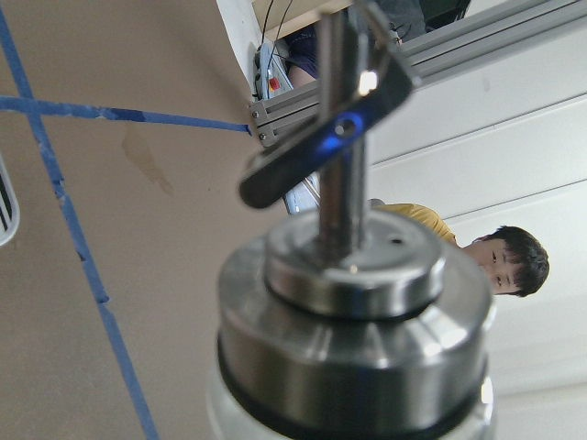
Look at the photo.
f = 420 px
[request] please estimate depth for the surface at (213, 313)
[reply] 38.0 cm
[request] Depth-wise, the surface at (462, 353) or the surface at (91, 158): which comes first?
[reply] the surface at (462, 353)
[request] Camera-to-surface at (214, 230) range?
[reply] 42.4 cm
[request] Please tell me the depth of the surface at (418, 150) as seen from the camera.
[reply] 236.2 cm
[request] What distance separates the surface at (91, 158) from the surface at (213, 313)?
[reply] 16.7 cm
[request] Can you tell how far the surface at (416, 149) is from the camera?
[reply] 236.3 cm
